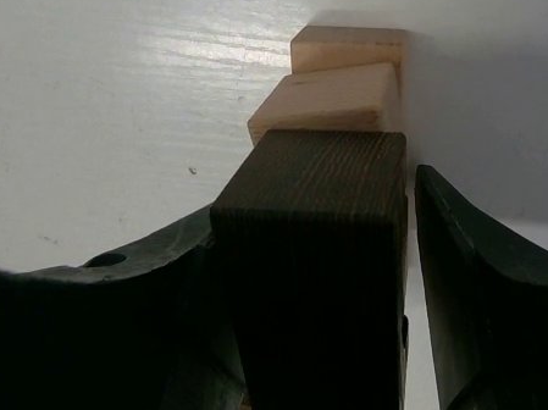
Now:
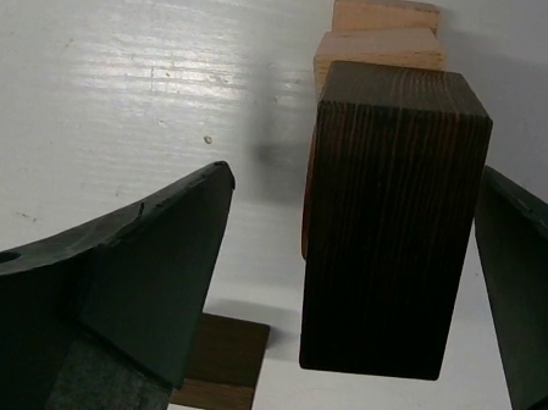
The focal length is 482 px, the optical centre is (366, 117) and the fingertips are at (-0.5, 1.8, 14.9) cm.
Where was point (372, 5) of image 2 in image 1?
[330, 43]
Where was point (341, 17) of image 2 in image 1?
[298, 59]
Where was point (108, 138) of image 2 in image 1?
[105, 170]
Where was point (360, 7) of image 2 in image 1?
[317, 48]
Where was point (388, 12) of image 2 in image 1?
[347, 50]
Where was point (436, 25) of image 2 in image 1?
[400, 58]
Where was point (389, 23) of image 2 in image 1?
[350, 61]
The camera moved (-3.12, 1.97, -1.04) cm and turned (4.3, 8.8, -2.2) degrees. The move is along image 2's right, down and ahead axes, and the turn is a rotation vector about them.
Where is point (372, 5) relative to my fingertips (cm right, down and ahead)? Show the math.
In image 1: (330, 43)
Lens distortion: small
With the camera's turn undone = (330, 43) rotated by (-4.3, -8.8, 2.2) degrees = (257, 76)
Shift in x = 257 - 372 = -115 px
Pixels from centre = 257 - 366 = -109 px
Depth = (focal length · move right - pixels from centre · move ahead) / shift = (482 · (-3.12) - (-109) · (-1.04)) / (-115) = (-1503.84 - 113.36) / (-115) = -1617.2 / (-115) = 14.1 cm
Right of the camera = (x - centre x) · depth / focal length = (372 - 366) · 14.1 / 482 = 0.2 cm
Down from the camera = (y - centre y) · depth / focal length = (5 - 117) · 14.1 / 482 = -3.3 cm
Offset = (right, down, depth) - fingertips = (0.2, -3.3, 14.1) - (-0.5, 1.8, 14.9) = (0.7, -5.1, -0.8) cm
Between the fingers? no
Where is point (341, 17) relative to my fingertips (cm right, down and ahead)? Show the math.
In image 1: (298, 59)
Lens distortion: small
With the camera's turn undone = (298, 59) rotated by (-4.3, -8.8, 2.2) degrees = (223, 90)
Shift in x = 223 - 341 = -118 px
Pixels from centre = 223 - 366 = -143 px
Depth = (focal length · move right - pixels from centre · move ahead) / shift = (482 · (-3.12) - (-143) · (-1.04)) / (-118) = (-1503.84 - 148.72) / (-118) = -1652.56 / (-118) = 14.0 cm
Right of the camera = (x - centre x) · depth / focal length = (341 - 366) · 14.0 / 482 = -0.7 cm
Down from the camera = (y - centre y) · depth / focal length = (17 - 117) · 14.0 / 482 = -2.9 cm
Offset = (right, down, depth) - fingertips = (-0.7, -2.9, 14.0) - (-0.5, 1.8, 14.9) = (-0.2, -4.7, -0.9) cm
Between the fingers? no
